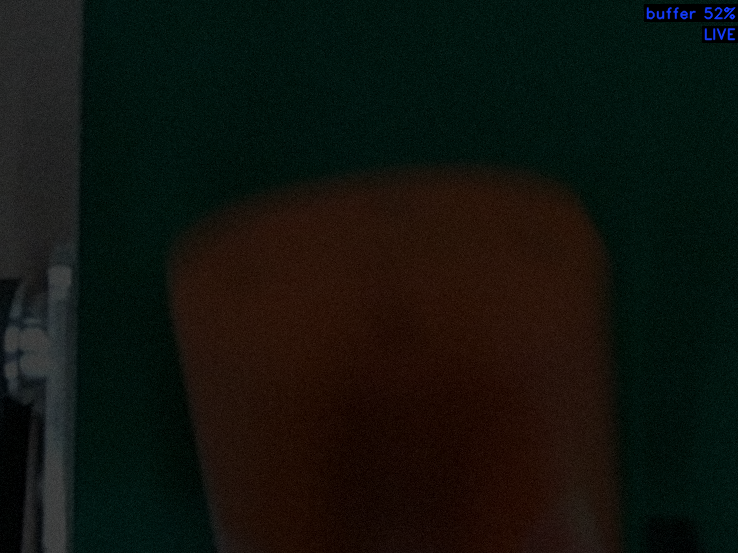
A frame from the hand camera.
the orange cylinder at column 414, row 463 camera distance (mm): 111
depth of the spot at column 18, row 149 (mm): 220
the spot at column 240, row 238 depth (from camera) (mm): 126
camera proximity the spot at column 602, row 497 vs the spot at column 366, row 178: spot at column 602, row 497
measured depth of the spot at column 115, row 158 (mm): 150
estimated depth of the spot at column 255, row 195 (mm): 151
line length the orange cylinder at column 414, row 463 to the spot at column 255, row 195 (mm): 53
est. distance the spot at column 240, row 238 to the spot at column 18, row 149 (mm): 108
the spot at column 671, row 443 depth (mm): 163
